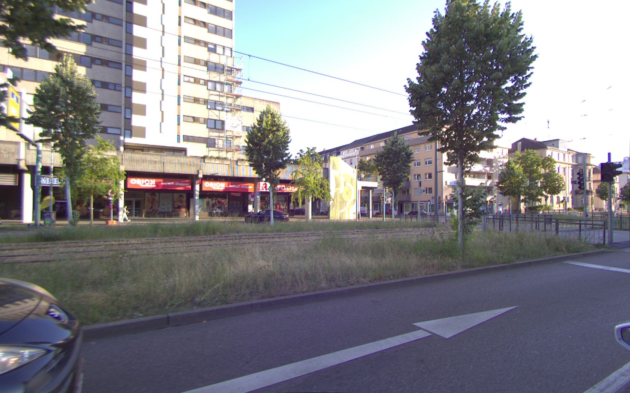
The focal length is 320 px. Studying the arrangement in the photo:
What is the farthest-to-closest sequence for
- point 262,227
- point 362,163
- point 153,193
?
point 362,163 > point 153,193 > point 262,227

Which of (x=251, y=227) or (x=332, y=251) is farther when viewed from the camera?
(x=251, y=227)

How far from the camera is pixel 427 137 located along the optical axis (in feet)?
30.3

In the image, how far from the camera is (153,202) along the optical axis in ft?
127

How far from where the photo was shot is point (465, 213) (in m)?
9.03

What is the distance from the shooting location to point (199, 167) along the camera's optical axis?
3447 cm

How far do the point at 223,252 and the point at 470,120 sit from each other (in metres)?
6.74

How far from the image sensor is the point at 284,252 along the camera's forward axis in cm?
716

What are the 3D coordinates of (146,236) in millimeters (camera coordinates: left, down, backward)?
(6741, 1436, -12777)

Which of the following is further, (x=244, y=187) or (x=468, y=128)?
(x=244, y=187)

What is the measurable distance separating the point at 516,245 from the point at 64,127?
18.0 metres

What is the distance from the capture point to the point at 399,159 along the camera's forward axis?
24.0m

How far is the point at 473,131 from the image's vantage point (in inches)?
324

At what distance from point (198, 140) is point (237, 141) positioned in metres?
11.6

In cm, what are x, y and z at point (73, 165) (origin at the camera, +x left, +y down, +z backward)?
(1079, -144, -1429)

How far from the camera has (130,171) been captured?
37402mm

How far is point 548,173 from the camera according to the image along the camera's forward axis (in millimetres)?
38486

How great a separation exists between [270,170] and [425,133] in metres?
12.1

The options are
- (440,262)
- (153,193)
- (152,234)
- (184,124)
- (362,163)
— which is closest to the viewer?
(440,262)

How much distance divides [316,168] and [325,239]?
28752 millimetres

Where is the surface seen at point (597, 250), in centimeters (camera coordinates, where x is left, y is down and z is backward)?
(-871, 153, -1005)

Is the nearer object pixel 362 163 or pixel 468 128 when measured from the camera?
pixel 468 128

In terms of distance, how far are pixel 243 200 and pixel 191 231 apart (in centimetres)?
2995
